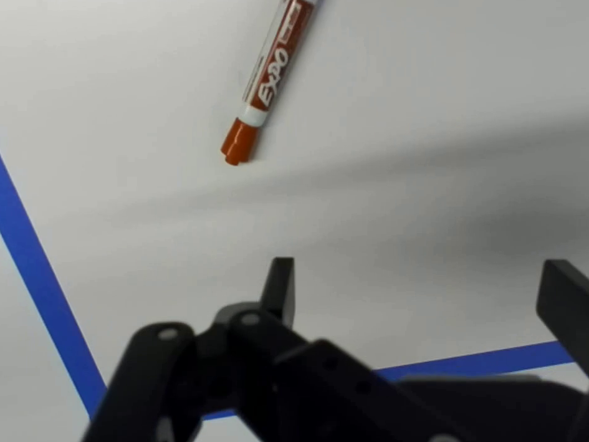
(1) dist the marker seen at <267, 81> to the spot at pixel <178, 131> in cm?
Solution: Around 6.7cm
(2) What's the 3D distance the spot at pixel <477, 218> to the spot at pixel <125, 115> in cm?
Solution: Around 23.8cm
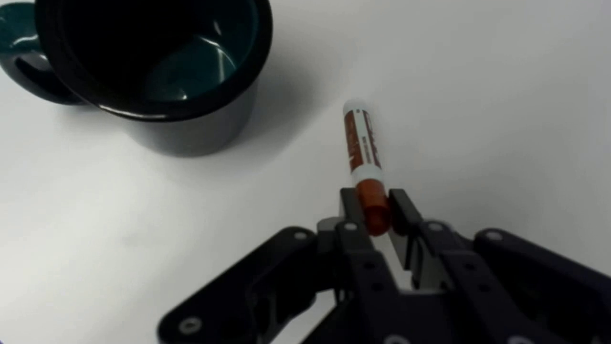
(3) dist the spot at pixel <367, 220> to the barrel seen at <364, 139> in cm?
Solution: Around 6.3cm
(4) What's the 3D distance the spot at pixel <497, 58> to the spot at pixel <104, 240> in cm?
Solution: Around 34.3cm
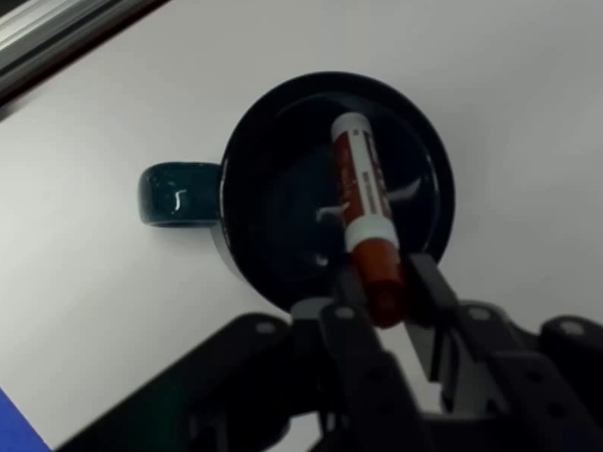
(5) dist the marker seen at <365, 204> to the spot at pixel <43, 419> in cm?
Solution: Around 20.6cm
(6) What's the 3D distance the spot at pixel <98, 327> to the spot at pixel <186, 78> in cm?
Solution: Around 14.3cm
